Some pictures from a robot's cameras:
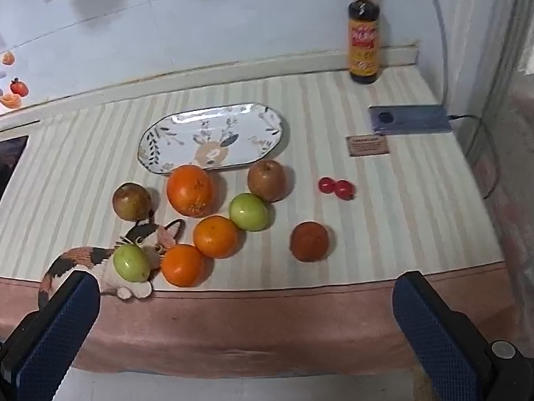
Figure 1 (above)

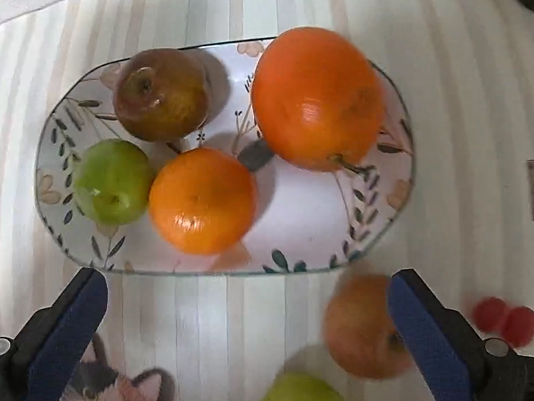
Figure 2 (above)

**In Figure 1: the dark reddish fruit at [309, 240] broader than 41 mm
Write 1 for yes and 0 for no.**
1

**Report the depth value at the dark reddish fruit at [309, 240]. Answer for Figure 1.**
466 mm or so.

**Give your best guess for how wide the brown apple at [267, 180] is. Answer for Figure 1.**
Maybe 65 mm.

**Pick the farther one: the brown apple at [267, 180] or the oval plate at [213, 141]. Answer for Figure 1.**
Farther: the oval plate

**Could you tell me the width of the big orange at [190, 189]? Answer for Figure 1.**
Close to 75 mm.

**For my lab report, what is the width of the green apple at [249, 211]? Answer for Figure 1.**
Maybe 57 mm.

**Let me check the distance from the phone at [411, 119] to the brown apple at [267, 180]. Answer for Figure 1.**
I'd say 316 mm.

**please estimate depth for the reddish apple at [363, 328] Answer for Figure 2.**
164 mm.

